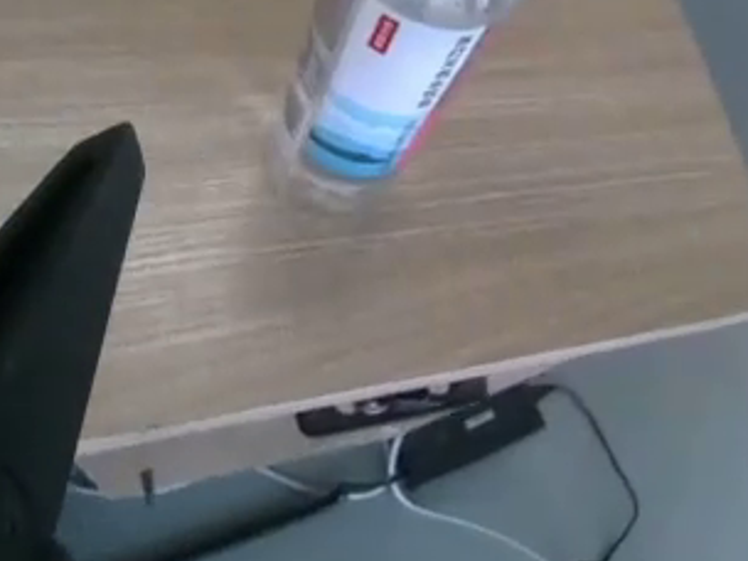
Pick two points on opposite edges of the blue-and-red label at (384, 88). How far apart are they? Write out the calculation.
Real size: about 4.5 cm
Edge pixels: (311, 44), (427, 114)
Apparent size = sqrt((427 - 311)^2 + (114 - 44)^2) = 135 px
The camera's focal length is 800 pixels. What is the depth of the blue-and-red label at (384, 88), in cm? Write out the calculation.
Depth = focal length * real size / apparent size = 800 * 4.5 / 135 = 26.7 cm
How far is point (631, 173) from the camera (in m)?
0.419
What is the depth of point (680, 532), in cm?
114.2
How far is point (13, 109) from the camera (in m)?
0.336
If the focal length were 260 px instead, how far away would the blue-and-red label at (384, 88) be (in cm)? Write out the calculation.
Depth = focal length * real size / apparent size = 260 * 4.5 / 135 = 8.7 cm
